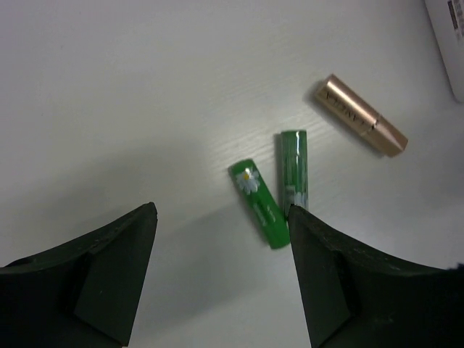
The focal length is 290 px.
Fill the blank with left or right so the sentence is incorrect for the camera view: 'The gripper is not to the ___ of the gold tube @ (337,97).'
Answer: left
Should I advise someone starting from the gold tube @ (337,97) to search to the right in the image for the green tube @ (243,172)?
Answer: no
